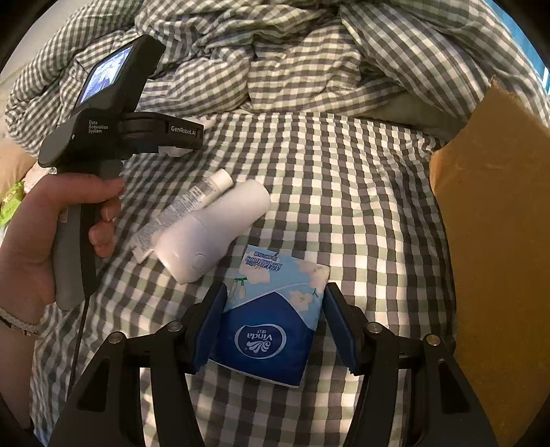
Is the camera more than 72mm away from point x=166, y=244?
Yes
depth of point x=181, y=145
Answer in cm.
15.1cm
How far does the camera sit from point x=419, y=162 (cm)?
20.9cm
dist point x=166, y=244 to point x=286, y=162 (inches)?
5.8in
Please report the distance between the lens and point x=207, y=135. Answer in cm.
25.9cm
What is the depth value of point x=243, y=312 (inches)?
4.0in
